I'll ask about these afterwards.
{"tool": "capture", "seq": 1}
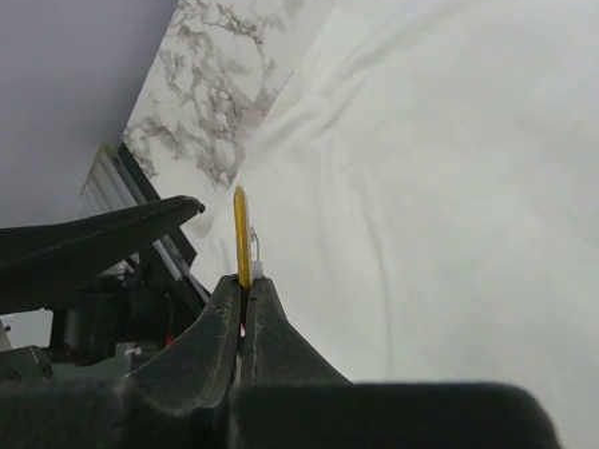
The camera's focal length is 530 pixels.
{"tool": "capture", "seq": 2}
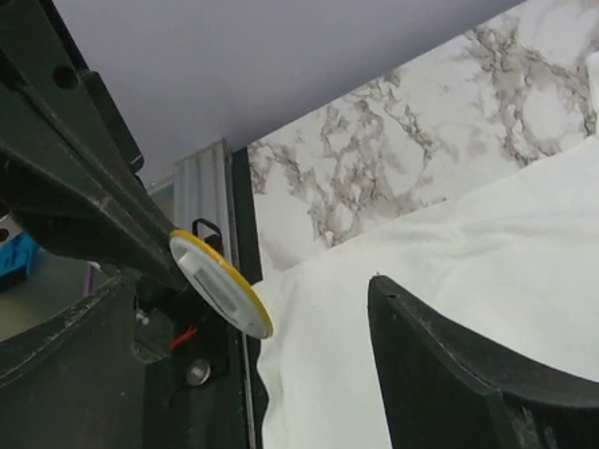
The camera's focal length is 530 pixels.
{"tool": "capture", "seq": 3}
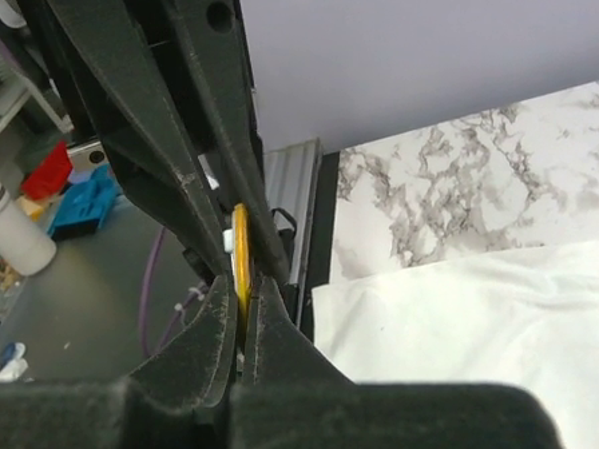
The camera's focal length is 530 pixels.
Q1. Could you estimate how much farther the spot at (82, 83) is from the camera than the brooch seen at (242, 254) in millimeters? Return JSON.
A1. {"value_mm": 26}

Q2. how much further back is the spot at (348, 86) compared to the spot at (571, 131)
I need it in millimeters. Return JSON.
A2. {"value_mm": 124}

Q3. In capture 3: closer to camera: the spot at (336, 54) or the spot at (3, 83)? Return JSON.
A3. {"value": "spot at (336, 54)"}

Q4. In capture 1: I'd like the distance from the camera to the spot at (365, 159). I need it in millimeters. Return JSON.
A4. {"value_mm": 428}

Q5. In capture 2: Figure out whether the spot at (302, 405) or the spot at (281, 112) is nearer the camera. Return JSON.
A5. {"value": "spot at (302, 405)"}

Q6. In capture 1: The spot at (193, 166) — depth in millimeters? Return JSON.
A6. {"value_mm": 594}

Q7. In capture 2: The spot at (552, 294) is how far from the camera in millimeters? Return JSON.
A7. {"value_mm": 448}

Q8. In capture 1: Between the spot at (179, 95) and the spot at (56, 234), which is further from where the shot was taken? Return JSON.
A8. {"value": "spot at (179, 95)"}

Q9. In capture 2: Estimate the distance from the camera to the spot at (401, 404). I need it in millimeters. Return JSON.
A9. {"value_mm": 110}

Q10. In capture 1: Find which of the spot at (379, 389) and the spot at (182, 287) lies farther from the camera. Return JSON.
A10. {"value": "spot at (182, 287)"}

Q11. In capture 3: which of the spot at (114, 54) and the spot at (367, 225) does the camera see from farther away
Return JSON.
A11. {"value": "spot at (367, 225)"}

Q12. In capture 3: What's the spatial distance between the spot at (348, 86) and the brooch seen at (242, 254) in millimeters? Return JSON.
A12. {"value_mm": 633}

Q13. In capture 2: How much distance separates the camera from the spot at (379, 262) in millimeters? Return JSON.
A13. {"value_mm": 546}

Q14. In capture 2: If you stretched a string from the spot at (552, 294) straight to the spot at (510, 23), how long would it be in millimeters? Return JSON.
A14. {"value_mm": 382}

